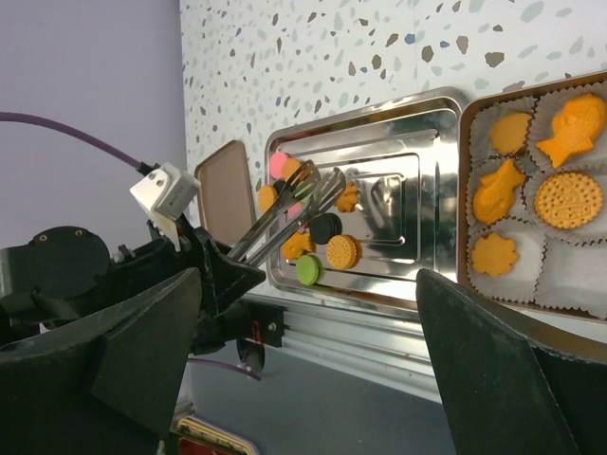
the round orange cookie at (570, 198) is the destination; in depth from the camera, the steel tray at (395, 147) goes closer
In the image, the sideways direction away from the round orange cookie for the gripper is left.
With respect to the steel tray at (395, 147), the fingertips show up on the left side of the frame.
